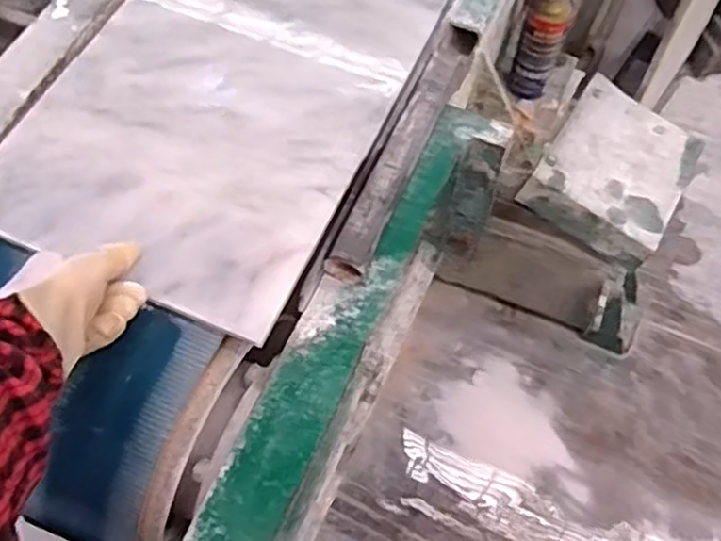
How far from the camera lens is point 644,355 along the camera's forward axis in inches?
53.53

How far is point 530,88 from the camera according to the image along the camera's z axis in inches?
45.35

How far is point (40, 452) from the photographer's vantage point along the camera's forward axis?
1.322ft

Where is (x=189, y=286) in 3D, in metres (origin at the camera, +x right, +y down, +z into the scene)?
(-0.140, 0.013, 0.582)

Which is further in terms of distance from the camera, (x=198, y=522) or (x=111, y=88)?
(x=111, y=88)

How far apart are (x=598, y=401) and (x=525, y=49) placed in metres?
0.644

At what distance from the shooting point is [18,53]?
0.748 metres

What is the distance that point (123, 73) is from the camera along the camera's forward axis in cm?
69.4

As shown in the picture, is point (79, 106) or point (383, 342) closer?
point (79, 106)

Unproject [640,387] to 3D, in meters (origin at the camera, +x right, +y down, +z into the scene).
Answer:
(0.521, 0.220, 1.328)

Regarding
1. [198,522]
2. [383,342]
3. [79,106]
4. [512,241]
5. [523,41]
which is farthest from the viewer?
[512,241]

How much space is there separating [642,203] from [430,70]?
56.7cm

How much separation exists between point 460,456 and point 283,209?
782 mm

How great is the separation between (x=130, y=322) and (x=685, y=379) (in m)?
1.118

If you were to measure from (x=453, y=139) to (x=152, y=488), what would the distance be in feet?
1.384

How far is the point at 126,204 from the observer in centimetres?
61.9

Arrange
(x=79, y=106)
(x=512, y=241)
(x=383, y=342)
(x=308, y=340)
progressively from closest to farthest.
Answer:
(x=308, y=340) → (x=79, y=106) → (x=383, y=342) → (x=512, y=241)

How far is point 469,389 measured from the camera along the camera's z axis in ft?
4.323

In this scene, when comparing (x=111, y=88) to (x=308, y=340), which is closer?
(x=308, y=340)

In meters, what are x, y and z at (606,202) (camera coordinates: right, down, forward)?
(0.377, -0.103, 1.107)

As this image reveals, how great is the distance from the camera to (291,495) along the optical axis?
53.1 cm

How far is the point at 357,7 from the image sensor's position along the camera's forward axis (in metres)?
0.752

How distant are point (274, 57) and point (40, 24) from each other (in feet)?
0.885
